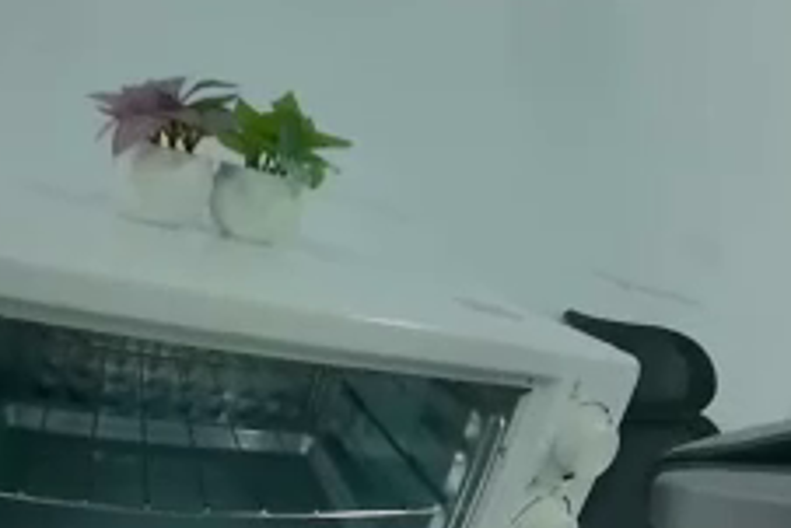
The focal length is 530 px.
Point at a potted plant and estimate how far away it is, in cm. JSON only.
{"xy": [162, 120], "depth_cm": 26.5}
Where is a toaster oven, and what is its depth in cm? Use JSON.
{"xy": [43, 396], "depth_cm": 43.0}
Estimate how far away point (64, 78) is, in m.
0.503
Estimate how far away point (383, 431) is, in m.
0.416
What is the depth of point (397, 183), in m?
0.660
